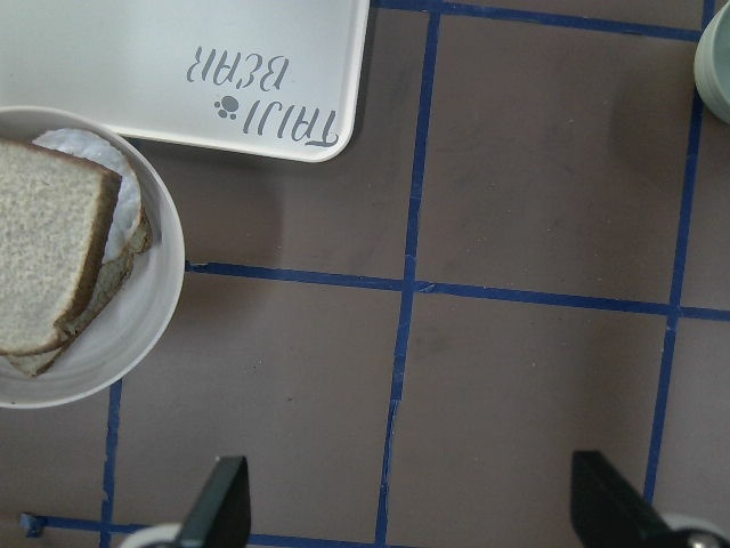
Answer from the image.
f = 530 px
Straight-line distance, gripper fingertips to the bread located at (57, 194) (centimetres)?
29.3 centimetres.
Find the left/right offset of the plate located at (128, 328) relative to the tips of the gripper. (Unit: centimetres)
19.8 centimetres left.
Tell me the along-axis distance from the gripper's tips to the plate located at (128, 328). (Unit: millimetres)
250 millimetres.
